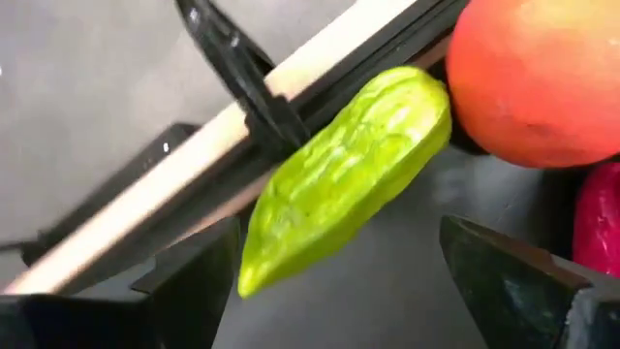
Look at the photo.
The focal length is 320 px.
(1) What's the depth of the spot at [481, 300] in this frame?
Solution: About 8.5 cm
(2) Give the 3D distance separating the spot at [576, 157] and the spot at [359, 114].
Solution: About 8.3 cm
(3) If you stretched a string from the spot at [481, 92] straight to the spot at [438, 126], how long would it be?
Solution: About 2.1 cm
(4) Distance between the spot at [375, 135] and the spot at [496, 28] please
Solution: About 5.8 cm
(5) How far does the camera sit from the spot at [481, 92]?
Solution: About 12.3 cm
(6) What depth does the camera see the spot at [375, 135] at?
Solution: About 12.8 cm
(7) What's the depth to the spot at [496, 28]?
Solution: About 11.4 cm
